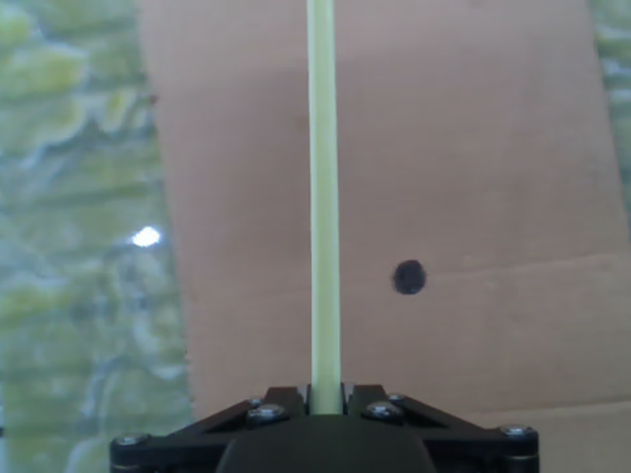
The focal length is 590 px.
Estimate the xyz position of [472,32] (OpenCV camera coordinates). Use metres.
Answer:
(0.100, -0.130, 0.374)

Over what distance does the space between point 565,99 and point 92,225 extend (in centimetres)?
32.5

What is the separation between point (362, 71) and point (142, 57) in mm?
154

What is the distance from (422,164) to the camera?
0.376 meters

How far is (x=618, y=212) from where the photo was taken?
35.3cm

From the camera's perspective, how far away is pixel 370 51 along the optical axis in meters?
0.387

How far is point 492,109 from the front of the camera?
370 mm

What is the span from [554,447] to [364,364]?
122mm

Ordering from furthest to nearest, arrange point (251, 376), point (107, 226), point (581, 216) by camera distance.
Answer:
point (107, 226), point (251, 376), point (581, 216)

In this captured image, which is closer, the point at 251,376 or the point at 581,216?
the point at 581,216

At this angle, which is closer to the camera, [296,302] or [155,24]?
[296,302]

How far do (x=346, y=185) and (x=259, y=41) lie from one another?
115 mm

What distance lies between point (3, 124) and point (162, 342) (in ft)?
0.642

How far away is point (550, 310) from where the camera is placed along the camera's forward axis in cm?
35.7

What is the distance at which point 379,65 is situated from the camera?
1.263 ft

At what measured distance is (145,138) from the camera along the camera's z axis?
41.5 centimetres

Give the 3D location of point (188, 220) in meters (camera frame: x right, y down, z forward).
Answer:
(-0.086, -0.011, 0.407)

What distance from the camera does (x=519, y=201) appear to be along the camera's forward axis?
364 millimetres

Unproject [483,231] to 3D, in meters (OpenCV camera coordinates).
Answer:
(0.104, -0.003, 0.367)

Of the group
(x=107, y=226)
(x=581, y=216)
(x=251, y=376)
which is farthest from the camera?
(x=107, y=226)

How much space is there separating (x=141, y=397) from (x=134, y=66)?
22.7 centimetres

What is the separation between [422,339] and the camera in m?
0.370
